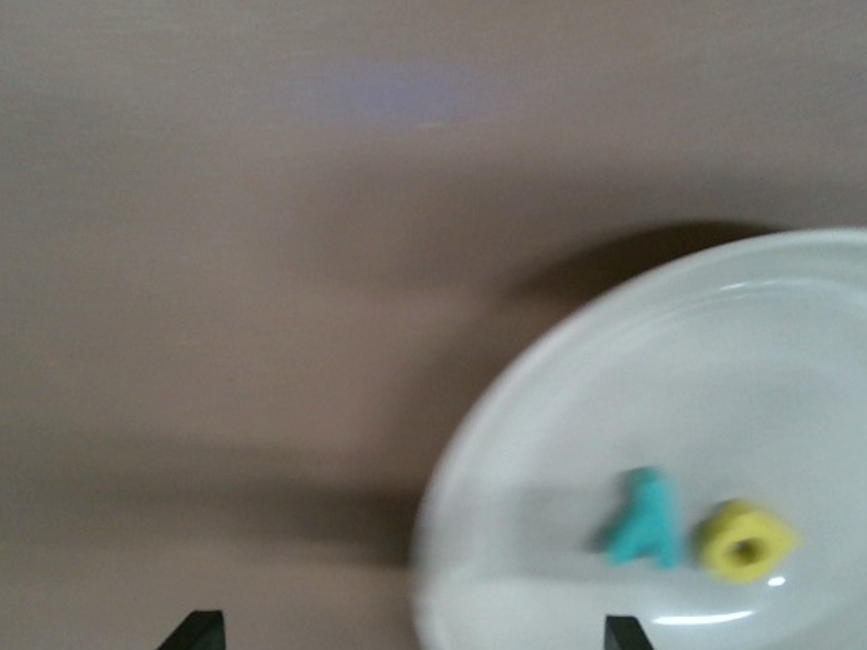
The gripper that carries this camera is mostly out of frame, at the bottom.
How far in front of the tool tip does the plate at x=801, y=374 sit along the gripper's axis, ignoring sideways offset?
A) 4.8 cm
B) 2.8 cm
B) 2.8 cm
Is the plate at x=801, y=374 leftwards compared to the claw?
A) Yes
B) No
B) No
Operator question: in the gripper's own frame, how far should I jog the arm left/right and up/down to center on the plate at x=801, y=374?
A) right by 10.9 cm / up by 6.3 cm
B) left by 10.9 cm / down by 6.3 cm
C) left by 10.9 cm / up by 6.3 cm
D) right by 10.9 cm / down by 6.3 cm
A) right by 10.9 cm / up by 6.3 cm
